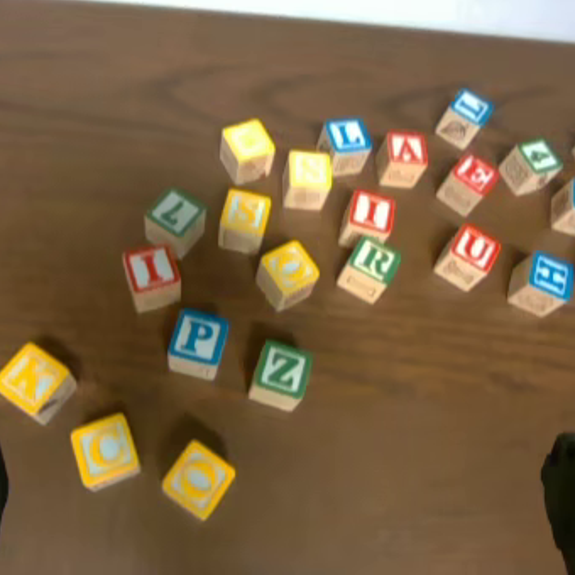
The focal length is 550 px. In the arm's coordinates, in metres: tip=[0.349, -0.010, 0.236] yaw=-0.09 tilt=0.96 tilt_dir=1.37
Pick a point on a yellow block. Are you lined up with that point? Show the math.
Yellow block: at (200, 479)
Spot straight below the gripper: (197, 533)
Error right in the picture ≈ -0.001 m
Error up in the picture ≈ 0.025 m
Picture right, in the arm's axes = (cos(yaw), sin(yaw)) = (cos(-0.09), sin(-0.09)) = (0.996, -0.090)
Picture up, in the arm's axes = (-sin(yaw), cos(yaw)) = (0.090, 0.996)
Move = error right × picture right + error up × picture up = -0.001 × (0.996, -0.090) + 0.025 × (0.090, 0.996) = (0.001, 0.025) m
Goal = tip + move = (0.349, -0.010) + (0.001, 0.025) = (0.350, 0.015) m
Distance to move = √(0.001² + 0.025²) = 0.025 m
Lined up (within 0.02 m)? 0.025 ≥ 0.02, so no
